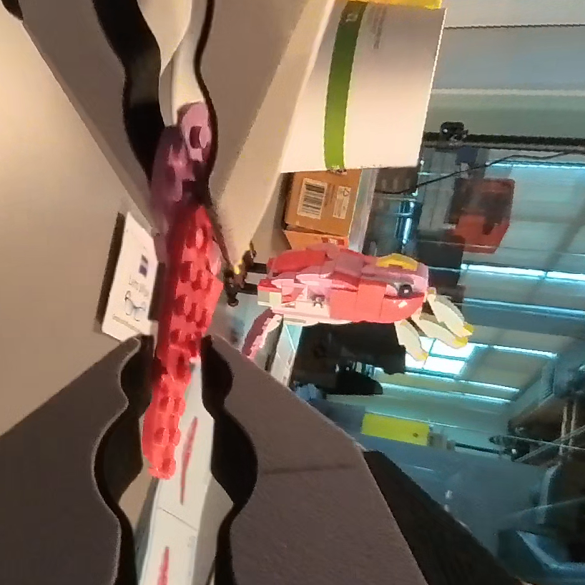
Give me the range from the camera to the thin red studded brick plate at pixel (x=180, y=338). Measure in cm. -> The camera is 13.3cm from the thin red studded brick plate at pixel (x=180, y=338).
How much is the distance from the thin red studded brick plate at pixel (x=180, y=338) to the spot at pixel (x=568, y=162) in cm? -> Looks like 486.1cm.
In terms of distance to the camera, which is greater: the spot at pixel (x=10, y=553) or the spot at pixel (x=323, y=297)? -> The spot at pixel (x=323, y=297) is further away.
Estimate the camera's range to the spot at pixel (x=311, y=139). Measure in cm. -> The depth is 28.5cm.
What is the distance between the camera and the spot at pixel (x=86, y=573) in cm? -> Somewhere near 6.5cm.
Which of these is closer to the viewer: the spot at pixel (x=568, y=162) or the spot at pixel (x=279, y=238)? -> the spot at pixel (x=279, y=238)
